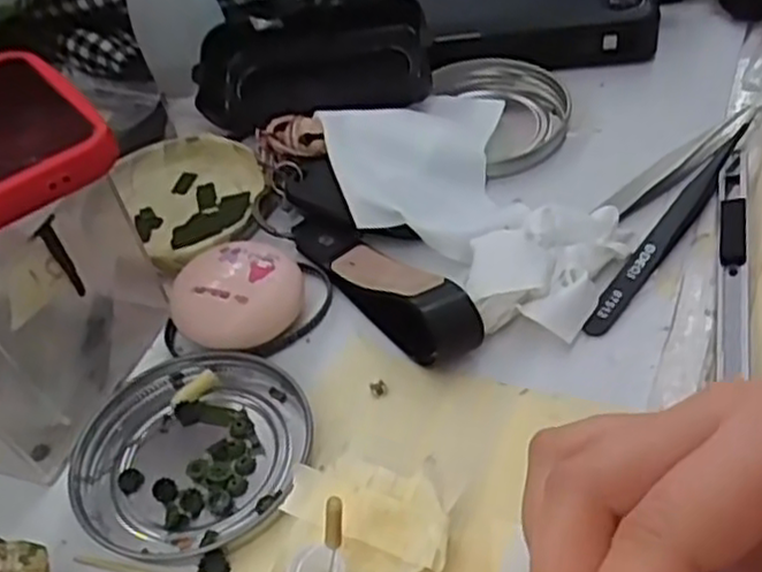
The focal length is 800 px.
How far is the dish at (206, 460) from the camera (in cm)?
27.4
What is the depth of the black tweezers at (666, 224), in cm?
32.0
